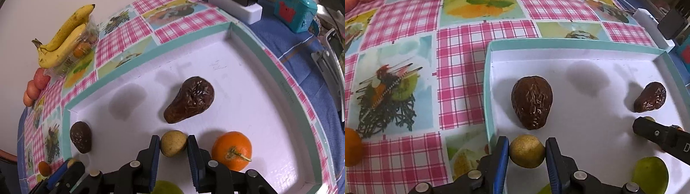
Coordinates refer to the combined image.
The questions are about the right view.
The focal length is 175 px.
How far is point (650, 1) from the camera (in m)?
0.427
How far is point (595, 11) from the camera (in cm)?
26.5
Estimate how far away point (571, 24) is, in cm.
23.0
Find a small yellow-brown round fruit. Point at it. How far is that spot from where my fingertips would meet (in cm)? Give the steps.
Where the fingertips would meet: at (524, 140), depth ≈ 13.1 cm
Small yellow-brown round fruit: at (526, 151), depth ≈ 10.8 cm
Ahead = object depth - fingertip depth = 10.8 - 13.1 = -2.3 cm
Right of the fingertips ≈ 0.2 cm
Down from the fingertips ≈ 0.1 cm
Total distance = √(ahead² + right² + down²) = √((-2.3)² + 0.2² + 0.1²) = 2.3 cm
